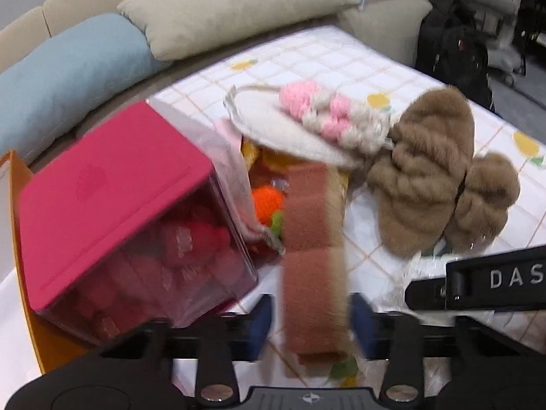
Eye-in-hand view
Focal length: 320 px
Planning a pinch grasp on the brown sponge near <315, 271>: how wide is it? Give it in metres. 0.031 metres
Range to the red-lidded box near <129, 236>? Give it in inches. 4.7 inches
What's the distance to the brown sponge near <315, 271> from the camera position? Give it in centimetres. 15.1 centimetres
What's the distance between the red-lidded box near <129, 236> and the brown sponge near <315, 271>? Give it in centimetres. 8.7 centimetres
